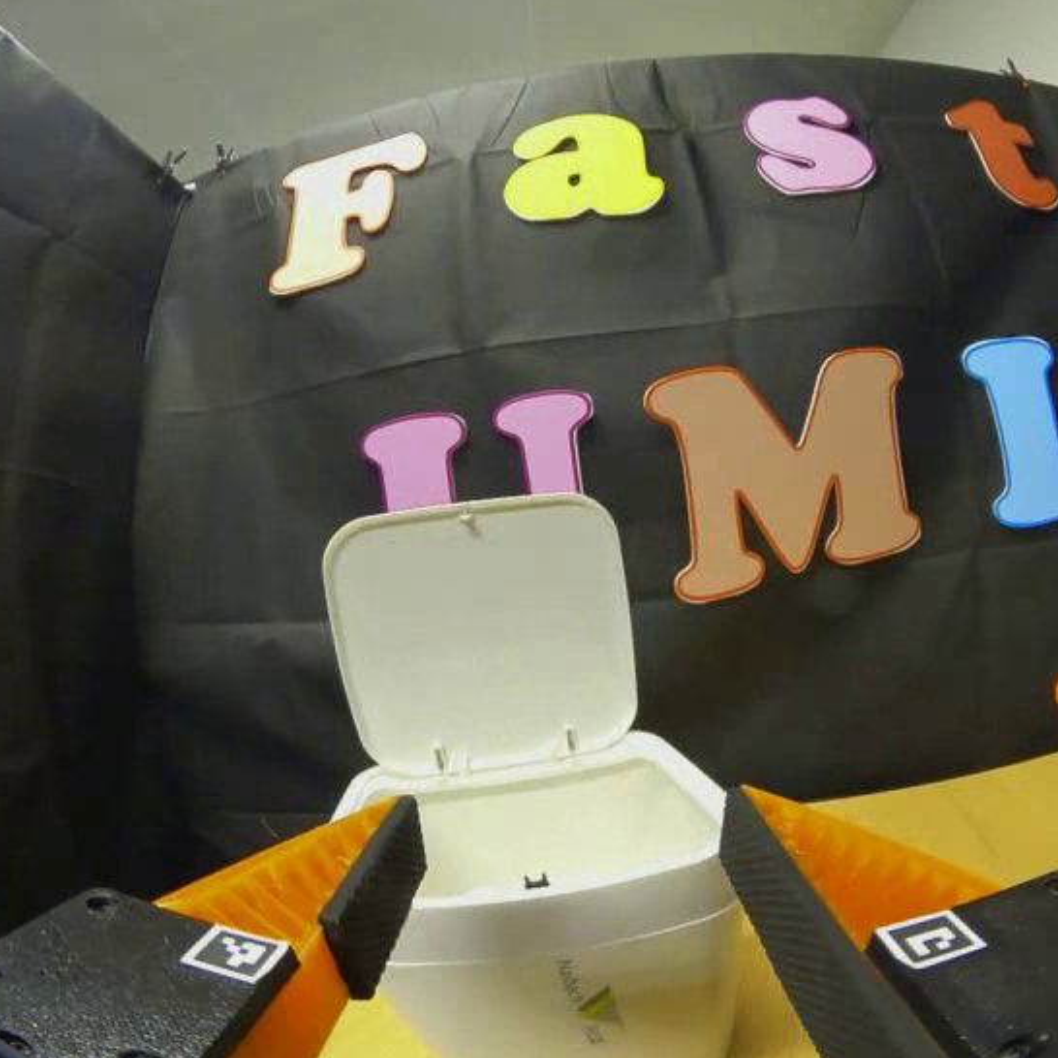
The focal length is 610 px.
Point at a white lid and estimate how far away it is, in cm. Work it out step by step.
Pixel: (475, 586)
Opposite edges: (335, 652), (627, 616)
Span in the image = √((627 - 335)² + (652 - 616)²) = 294 px
Physical span ≈ 18.7 cm
Distance from the camera = focal length × physical span / span in the image = 610 × 18.7 / 294 = 38.8 cm
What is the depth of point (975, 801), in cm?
50.6
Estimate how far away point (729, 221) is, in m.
0.725
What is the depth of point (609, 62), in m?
0.771
